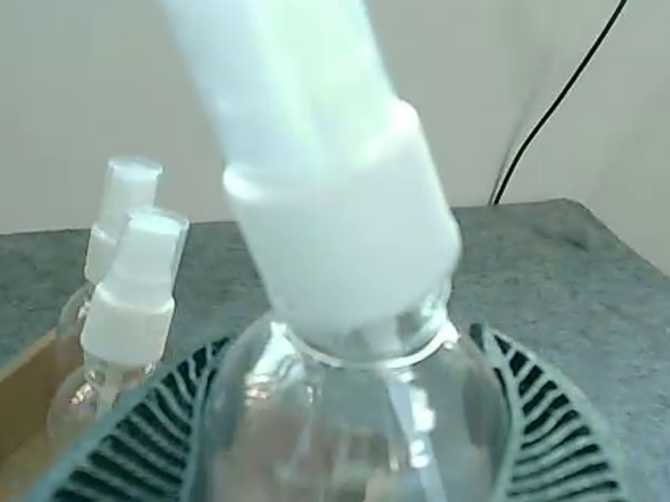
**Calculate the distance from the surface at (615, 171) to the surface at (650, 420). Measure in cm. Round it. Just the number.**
29

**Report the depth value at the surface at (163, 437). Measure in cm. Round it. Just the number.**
10

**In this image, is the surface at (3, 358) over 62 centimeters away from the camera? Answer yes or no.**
No.

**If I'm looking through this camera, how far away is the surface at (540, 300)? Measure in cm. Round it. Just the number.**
46

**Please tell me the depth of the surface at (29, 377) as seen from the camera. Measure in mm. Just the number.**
294

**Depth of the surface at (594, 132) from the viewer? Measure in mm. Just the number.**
572

